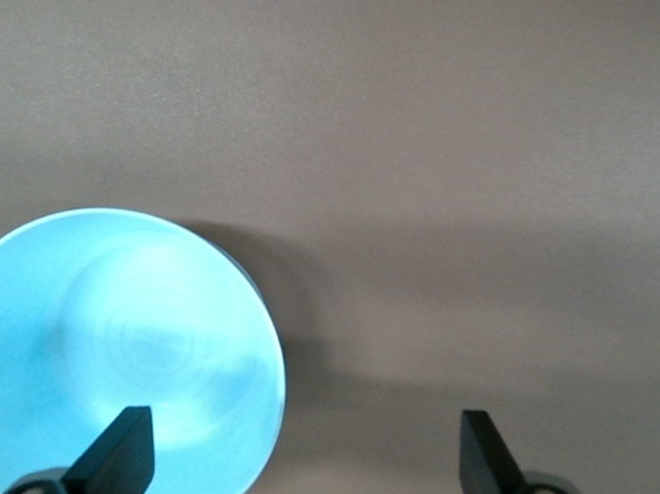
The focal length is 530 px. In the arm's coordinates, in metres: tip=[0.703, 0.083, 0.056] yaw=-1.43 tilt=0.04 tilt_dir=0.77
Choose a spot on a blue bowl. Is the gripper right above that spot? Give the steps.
Blue bowl: at (100, 351)
Going straight down, the gripper lands at: (322, 361)
Offset right in the image ≈ -0.092 m
Offset up in the image ≈ 0.005 m
Image right, in the arm's axes = (cos(yaw), sin(yaw)) = (cos(-1.43), sin(-1.43)) = (0.140, -0.990)
Image up, in the arm's axes = (-sin(yaw), cos(yaw)) = (0.990, 0.140)
Move = offset right × image right + offset up × image up = -0.092 × (0.140, -0.990) + 0.005 × (0.990, 0.140) = (-0.008, 0.092) m
New position = tip + move = (0.703, 0.083) + (-0.008, 0.092) = (0.695, 0.175) m
Length of the move = √((-0.008)² + 0.092²) = 0.092 m
Lined up (within 0.02 m)? 0.092 ≥ 0.02, so no
